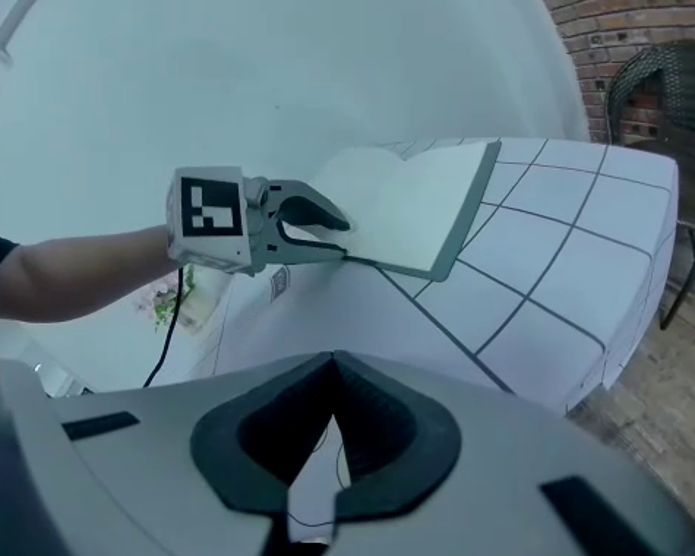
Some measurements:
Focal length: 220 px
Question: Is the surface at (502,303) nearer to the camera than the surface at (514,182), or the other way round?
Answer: The surface at (502,303) is closest.

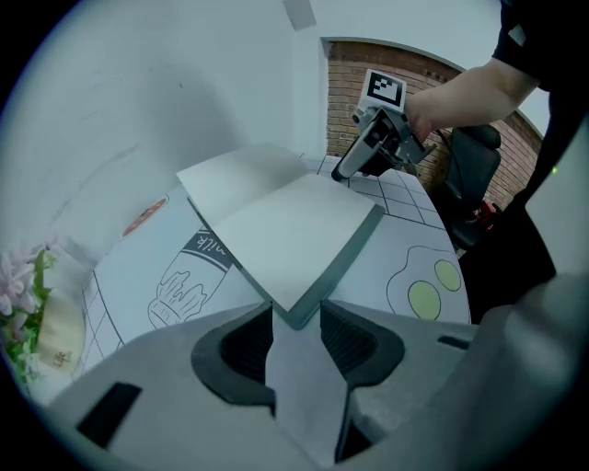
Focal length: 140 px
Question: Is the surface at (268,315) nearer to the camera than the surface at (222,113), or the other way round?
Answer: The surface at (268,315) is closest.

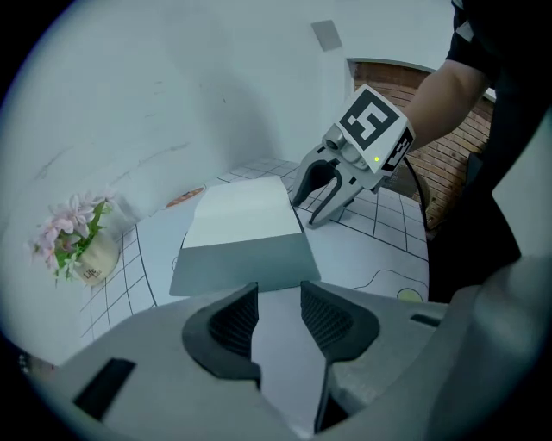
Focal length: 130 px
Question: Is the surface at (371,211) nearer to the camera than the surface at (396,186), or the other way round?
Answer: The surface at (371,211) is closest.

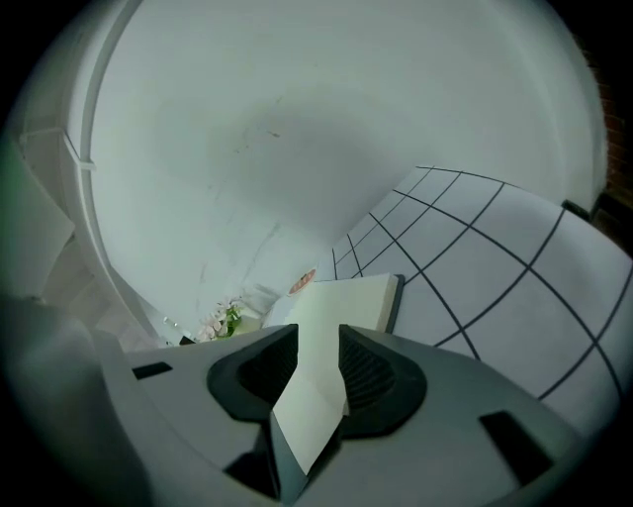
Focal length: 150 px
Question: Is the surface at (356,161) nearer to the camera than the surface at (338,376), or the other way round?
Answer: The surface at (338,376) is closest.

